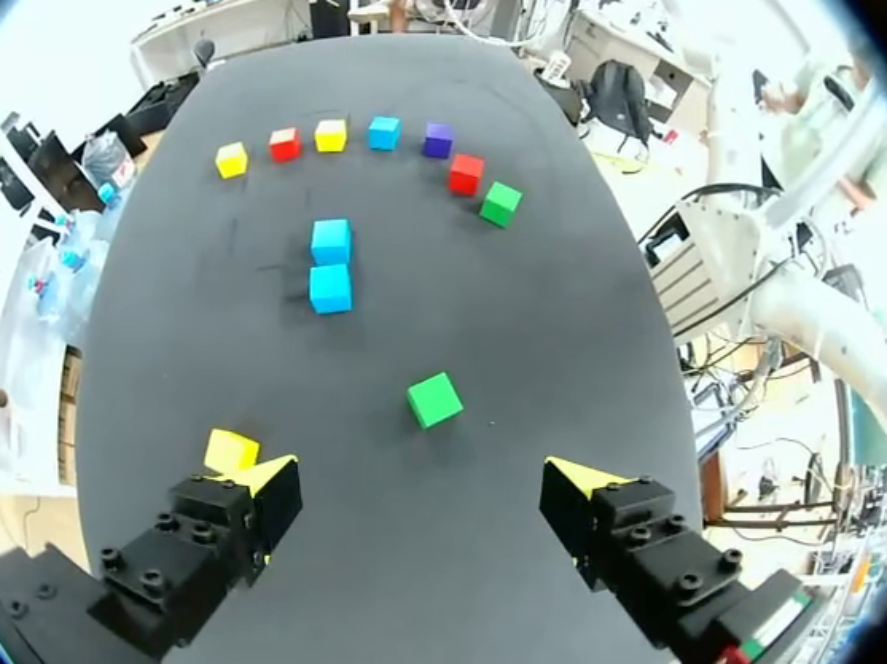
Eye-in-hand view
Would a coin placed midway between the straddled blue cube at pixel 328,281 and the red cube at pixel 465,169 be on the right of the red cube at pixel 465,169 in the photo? No
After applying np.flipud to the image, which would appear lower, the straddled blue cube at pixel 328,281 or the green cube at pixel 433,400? The straddled blue cube
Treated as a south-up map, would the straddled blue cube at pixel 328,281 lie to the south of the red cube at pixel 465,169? No
